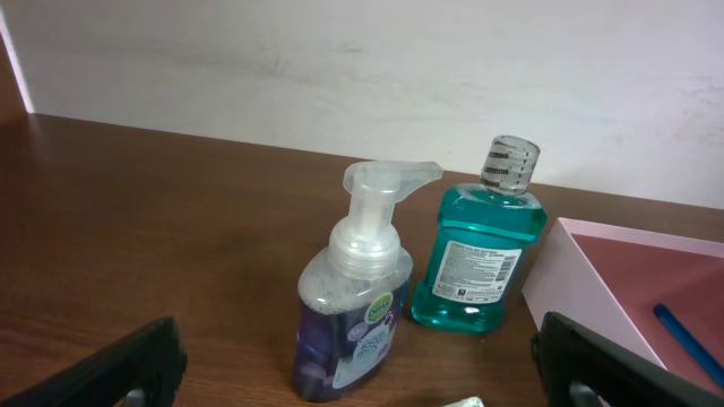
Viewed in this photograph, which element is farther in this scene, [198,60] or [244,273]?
[198,60]

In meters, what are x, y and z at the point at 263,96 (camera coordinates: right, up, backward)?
(-0.158, 0.171, -0.580)

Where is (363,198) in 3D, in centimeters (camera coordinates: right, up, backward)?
(0.0, 0.3, -18.8)

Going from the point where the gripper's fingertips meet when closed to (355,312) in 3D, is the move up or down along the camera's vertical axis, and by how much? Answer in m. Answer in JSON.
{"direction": "down", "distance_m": 0.027}

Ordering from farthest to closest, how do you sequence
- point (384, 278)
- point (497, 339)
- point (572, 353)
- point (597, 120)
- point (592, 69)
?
point (597, 120) → point (592, 69) → point (497, 339) → point (384, 278) → point (572, 353)

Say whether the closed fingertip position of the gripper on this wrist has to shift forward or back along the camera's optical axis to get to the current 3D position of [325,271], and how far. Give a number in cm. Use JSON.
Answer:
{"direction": "forward", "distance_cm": 11.3}

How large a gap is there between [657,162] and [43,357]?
32.16 inches

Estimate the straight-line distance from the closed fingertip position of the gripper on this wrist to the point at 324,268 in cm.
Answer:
11.6

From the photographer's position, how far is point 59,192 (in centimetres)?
42.6

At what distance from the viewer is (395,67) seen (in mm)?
547

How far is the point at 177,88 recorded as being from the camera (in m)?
0.580

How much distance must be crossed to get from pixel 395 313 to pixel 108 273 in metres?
0.266

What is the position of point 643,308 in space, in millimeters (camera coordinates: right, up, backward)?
(293, -108, -380)

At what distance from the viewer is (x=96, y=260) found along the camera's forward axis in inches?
13.40

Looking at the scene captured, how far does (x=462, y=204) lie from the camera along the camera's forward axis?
10.16 inches

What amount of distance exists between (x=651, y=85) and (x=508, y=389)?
0.526 m

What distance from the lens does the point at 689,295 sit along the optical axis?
0.367m

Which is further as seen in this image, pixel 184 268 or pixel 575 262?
pixel 184 268

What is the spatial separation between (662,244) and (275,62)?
1.732 feet

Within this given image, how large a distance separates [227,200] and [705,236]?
694 millimetres

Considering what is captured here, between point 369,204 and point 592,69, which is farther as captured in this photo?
point 592,69

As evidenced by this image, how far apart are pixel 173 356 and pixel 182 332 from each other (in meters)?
0.225

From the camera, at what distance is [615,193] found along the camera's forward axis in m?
0.638

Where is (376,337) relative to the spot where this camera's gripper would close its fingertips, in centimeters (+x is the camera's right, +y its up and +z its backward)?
(1.0, -5.2, -14.3)

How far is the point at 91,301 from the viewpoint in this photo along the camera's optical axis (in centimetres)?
29.9

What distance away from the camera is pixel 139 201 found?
17.00 inches

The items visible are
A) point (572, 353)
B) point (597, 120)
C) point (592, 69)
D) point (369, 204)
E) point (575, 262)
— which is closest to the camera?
point (572, 353)
